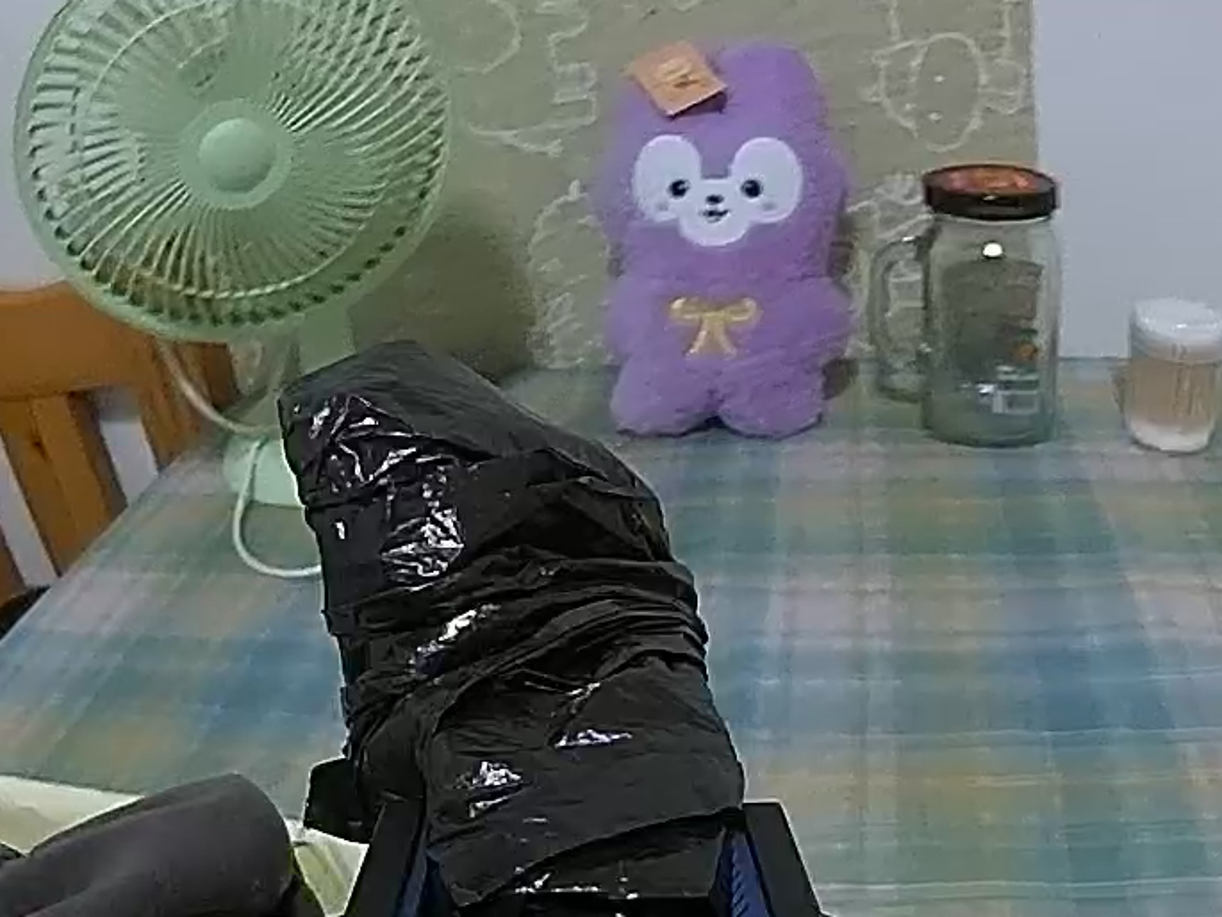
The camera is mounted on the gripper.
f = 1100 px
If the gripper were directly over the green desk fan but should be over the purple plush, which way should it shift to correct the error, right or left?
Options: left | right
right
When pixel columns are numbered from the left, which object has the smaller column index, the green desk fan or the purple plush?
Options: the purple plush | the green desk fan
the green desk fan
